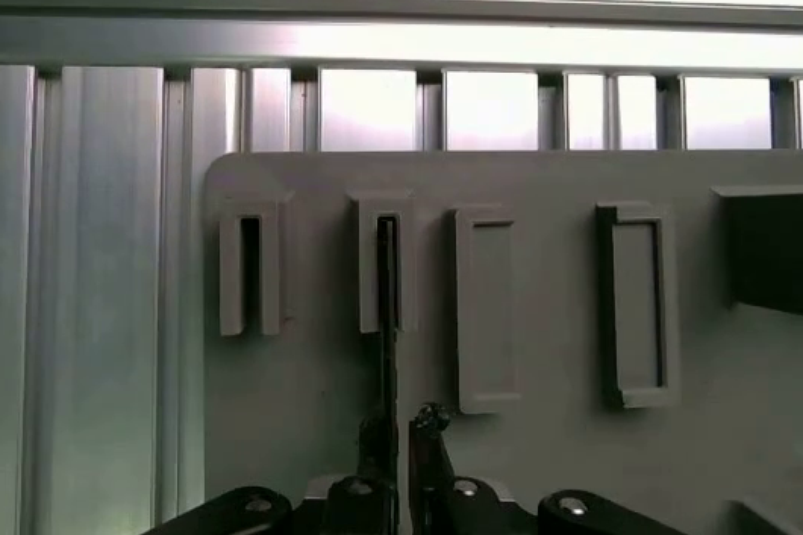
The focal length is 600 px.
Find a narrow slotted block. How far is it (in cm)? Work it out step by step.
Location: (637, 249)
Edge pixels: (635, 202), (642, 406)
Size in pixels = √((642 - 635)² + (406 - 202)²) = 204 px
Actual size ≈ 5.9 cm
Depth = focal length × actual size / size in pixels = 600 × 5.9 / 204 = 17.4 cm
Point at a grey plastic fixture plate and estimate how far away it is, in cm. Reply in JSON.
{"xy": [576, 287], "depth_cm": 18.4}
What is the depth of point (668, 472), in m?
0.183
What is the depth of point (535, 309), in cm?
18.3
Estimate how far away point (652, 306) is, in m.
0.176
